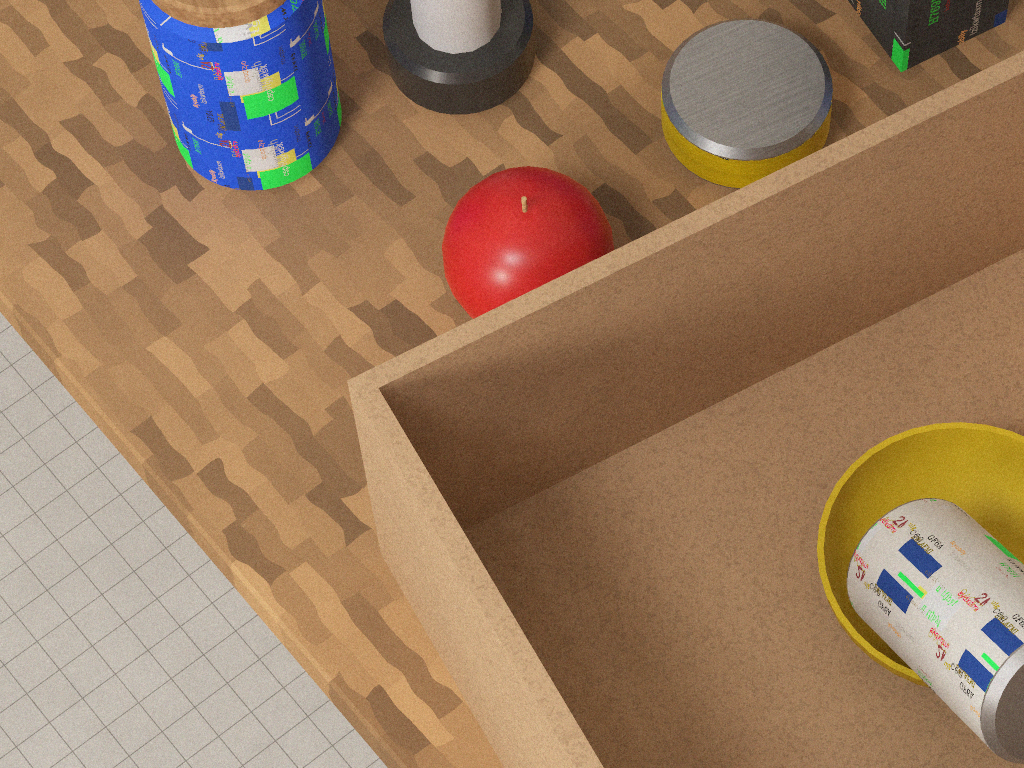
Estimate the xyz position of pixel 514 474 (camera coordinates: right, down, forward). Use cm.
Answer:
(0.1, 4.2, 136.0)

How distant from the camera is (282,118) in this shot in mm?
1427

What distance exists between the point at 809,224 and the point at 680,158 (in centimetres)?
17.5

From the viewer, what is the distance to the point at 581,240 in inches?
54.34

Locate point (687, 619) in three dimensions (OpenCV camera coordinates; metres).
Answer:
(0.081, 0.109, 1.354)

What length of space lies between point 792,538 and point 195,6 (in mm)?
370

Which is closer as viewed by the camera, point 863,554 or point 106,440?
point 863,554

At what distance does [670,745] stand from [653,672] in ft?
0.119

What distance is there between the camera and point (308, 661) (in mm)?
1362

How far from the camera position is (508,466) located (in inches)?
53.16

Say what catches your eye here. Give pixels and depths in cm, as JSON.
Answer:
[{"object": "can", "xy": [745, 101], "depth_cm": 145.2}]

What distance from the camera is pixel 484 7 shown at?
144.9 centimetres

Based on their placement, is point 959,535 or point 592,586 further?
point 592,586

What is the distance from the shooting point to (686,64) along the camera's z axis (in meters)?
1.464

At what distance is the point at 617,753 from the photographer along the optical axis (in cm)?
132.4

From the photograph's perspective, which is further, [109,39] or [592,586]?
[109,39]

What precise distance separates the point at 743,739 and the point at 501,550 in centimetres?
14.6

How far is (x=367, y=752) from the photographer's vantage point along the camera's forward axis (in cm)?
234.2
